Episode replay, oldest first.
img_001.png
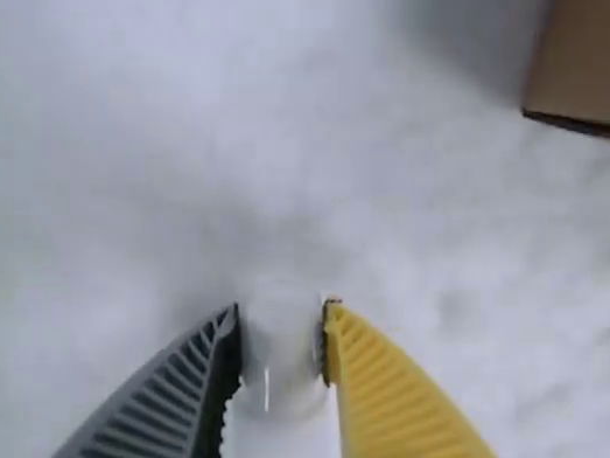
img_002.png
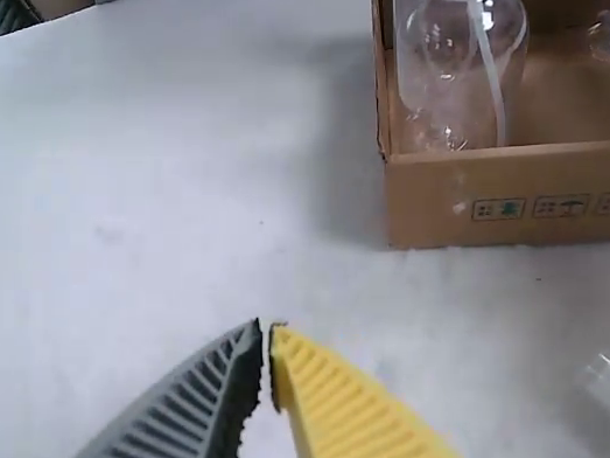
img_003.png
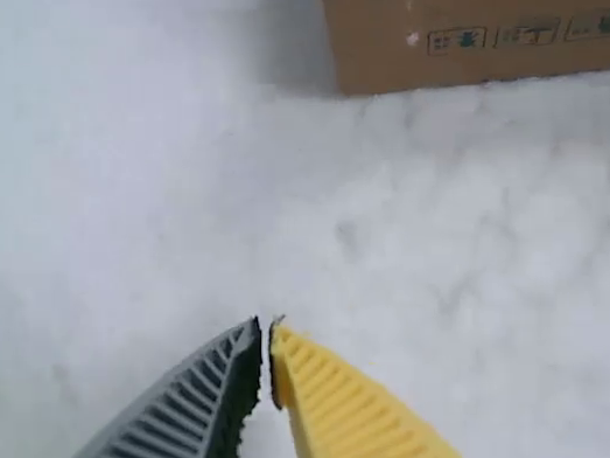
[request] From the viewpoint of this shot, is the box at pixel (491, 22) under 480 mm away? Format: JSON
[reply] {"result": true}
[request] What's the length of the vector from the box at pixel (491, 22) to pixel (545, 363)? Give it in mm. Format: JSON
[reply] {"result_mm": 121}
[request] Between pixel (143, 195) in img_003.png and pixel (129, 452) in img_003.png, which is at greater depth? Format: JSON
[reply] {"result": "pixel (143, 195) in img_003.png"}
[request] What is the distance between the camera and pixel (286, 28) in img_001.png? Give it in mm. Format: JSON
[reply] {"result_mm": 131}
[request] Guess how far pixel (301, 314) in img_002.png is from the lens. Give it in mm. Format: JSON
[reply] {"result_mm": 241}
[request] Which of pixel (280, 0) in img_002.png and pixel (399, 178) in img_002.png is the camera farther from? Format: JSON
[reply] {"result": "pixel (280, 0) in img_002.png"}
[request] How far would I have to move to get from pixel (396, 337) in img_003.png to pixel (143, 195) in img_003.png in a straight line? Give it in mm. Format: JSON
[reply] {"result_mm": 130}
